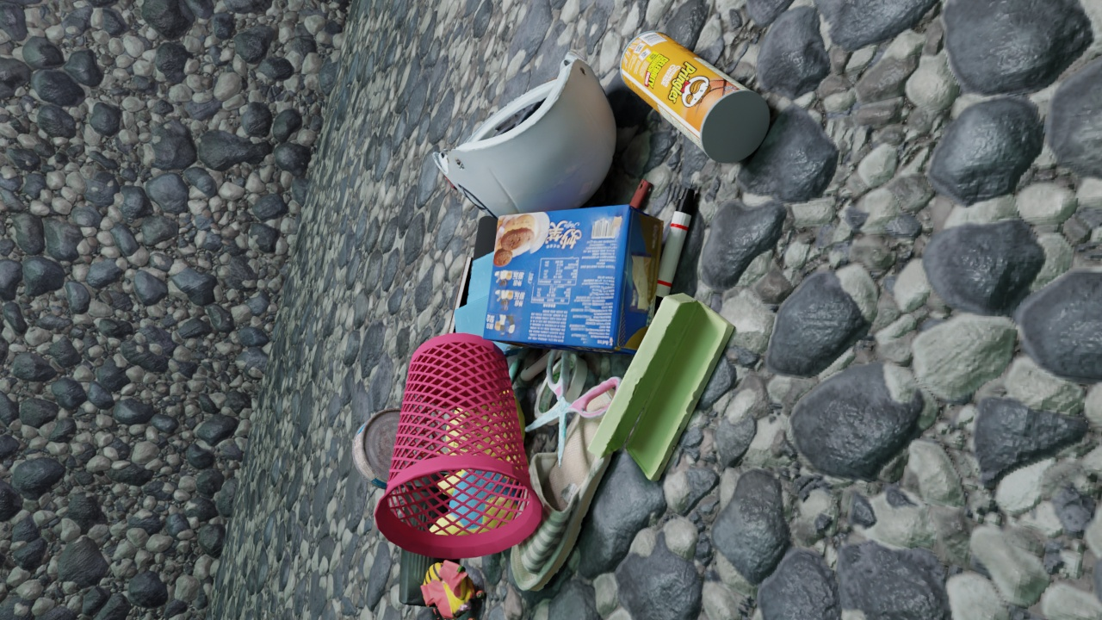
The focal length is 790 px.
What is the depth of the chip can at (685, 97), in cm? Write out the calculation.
Opposite edges: (623, 52), (762, 142)
Actual size across the line of sight ≈ 18.0 cm
Size in the image = √((762 - 623)² + (142 - 52)²) = 166 px
Distance = focal length × actual size / size in the image = 790 × 18.0 / 166 = 85.7 cm
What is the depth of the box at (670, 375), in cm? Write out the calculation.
Opposite edges: (682, 293), (601, 456)
Actual size across the line of sight ≈ 18.9 cm
Size in the image = √((682 - 601)² + (456 - 293)²) = 182 px
Distance = focal length × actual size / size in the image = 790 × 18.9 / 182 = 82.0 cm
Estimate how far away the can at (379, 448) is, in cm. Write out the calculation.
Opposite edges: (391, 408), (376, 486)
Actual size across the line of sight ≈ 13.4 cm
Size in the image = √((391 - 376)² + (486 - 408)²) = 79 px
Distance = focal length × actual size / size in the image = 790 × 13.4 / 79 = 134.0 cm
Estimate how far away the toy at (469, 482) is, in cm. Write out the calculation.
Opposite edges: (524, 431), (429, 530)
Actual size across the line of sight ≈ 18.7 cm
Size in the image = √((524 - 429)² + (530 - 431)²) = 137 px
Distance = focal length × actual size / size in the image = 790 × 18.7 / 137 = 107.8 cm
